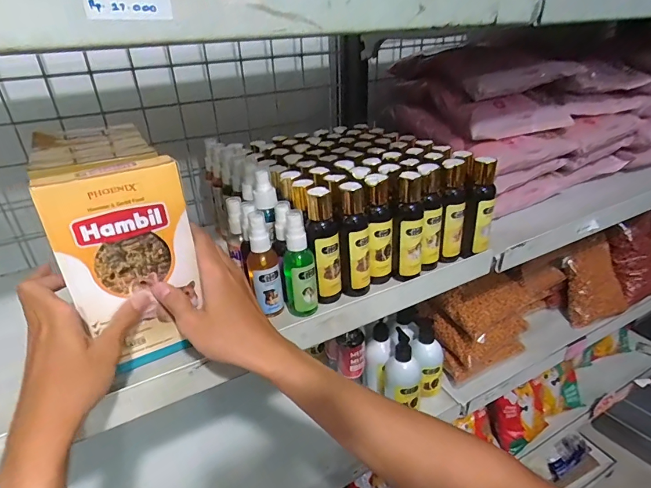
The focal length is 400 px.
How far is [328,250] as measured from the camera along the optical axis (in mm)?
438

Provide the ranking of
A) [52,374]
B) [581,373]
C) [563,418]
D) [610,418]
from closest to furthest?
1. [52,374]
2. [563,418]
3. [581,373]
4. [610,418]

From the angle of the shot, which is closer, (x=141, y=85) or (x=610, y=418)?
(x=141, y=85)

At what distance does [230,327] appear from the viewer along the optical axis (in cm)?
33.8

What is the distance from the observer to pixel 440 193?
48.2 cm

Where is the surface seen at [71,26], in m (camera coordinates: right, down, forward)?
(-0.152, -0.130, 0.240)

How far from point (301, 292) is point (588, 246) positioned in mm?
714

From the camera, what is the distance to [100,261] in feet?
1.128

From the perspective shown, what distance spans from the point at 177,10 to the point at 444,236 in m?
0.380

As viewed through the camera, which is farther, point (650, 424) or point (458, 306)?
point (650, 424)

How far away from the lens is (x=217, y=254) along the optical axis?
37.0cm

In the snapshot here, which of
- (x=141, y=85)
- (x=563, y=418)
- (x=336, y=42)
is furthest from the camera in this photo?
(x=563, y=418)

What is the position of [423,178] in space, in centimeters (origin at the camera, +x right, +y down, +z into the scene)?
(11.3, -7.5, 46.0)

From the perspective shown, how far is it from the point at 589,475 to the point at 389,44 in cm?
149.3

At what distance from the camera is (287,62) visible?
66.2cm

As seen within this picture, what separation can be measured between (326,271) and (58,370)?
25.6 cm

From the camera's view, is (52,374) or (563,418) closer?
(52,374)

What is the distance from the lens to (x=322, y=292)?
45.3 centimetres

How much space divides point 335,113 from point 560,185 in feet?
1.390

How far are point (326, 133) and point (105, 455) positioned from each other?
23.70 inches

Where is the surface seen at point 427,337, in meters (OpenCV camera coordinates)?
(0.172, 0.157, 0.673)

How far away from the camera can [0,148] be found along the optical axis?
1.768ft

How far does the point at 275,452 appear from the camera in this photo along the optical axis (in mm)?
626
